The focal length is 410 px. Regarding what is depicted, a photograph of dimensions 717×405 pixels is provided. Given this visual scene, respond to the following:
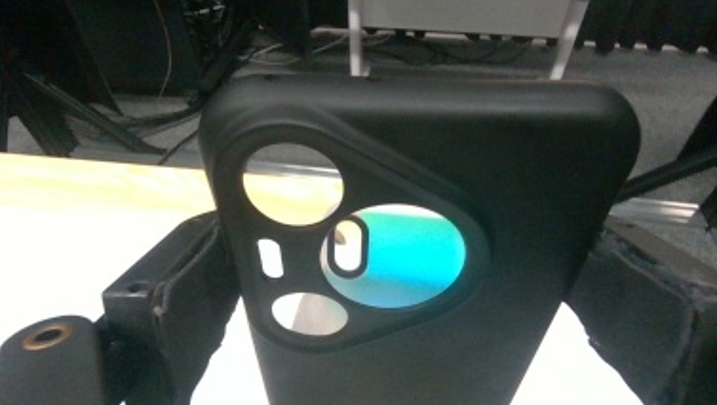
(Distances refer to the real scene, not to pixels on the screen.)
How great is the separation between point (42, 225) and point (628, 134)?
0.449 metres

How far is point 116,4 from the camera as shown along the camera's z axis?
4.000ft

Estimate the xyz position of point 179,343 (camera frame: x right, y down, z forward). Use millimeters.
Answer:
(-30, 24, 69)

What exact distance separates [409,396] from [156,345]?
65mm

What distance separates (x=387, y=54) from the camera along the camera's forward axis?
1.907m

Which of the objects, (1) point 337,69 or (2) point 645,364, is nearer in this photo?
(2) point 645,364

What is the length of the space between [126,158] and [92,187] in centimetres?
115.9

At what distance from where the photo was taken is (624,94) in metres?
1.689

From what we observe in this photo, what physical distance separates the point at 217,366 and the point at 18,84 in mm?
1423

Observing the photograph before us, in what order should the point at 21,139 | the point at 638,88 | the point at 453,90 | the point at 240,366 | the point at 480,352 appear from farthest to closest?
the point at 638,88, the point at 21,139, the point at 240,366, the point at 480,352, the point at 453,90

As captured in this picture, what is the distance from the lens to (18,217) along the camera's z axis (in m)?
0.379

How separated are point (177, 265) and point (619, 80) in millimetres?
2110

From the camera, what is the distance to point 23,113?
131.0cm

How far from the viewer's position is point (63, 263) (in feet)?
1.113

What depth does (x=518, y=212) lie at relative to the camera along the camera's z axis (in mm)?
74

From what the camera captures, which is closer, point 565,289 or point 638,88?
point 565,289

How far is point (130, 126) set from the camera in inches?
58.80

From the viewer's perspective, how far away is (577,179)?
0.231ft

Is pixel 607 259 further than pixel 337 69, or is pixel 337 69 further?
pixel 337 69

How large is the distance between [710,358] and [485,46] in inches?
82.09

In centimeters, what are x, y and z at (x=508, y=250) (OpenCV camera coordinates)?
(2.9, 0.9, 7.8)

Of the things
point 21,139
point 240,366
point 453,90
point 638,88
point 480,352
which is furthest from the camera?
point 638,88

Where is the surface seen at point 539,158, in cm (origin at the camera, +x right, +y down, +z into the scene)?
(3.0, -0.7, 6.9)
